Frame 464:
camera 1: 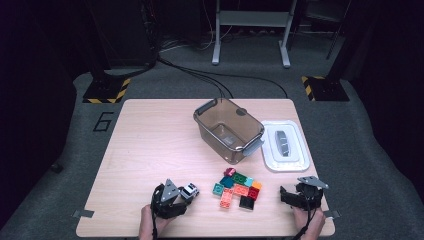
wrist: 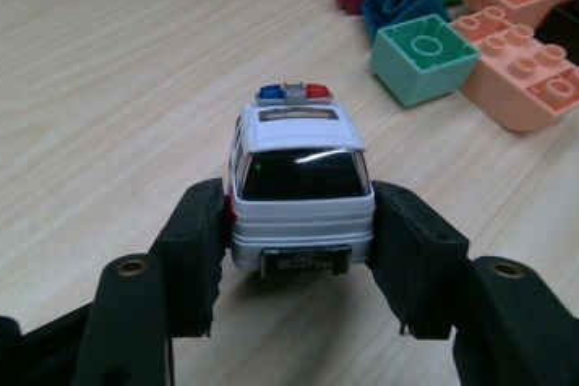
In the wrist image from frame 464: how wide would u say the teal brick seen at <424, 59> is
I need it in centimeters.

~4.2 centimeters

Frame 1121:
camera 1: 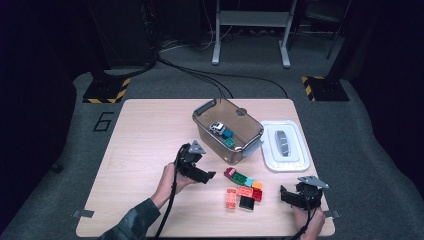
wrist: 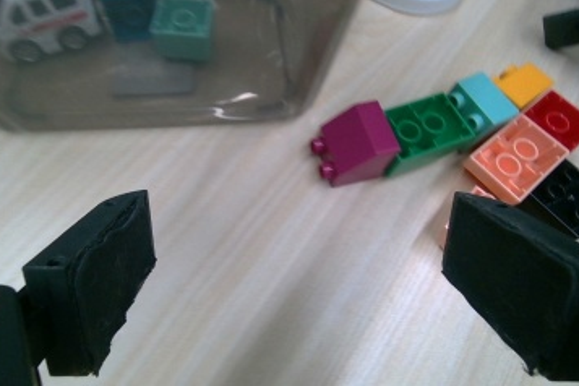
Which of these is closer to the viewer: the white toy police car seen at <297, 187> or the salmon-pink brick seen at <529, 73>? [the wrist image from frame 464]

the white toy police car

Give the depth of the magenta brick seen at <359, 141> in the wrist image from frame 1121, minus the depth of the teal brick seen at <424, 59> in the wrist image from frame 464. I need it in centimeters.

2.8 centimeters

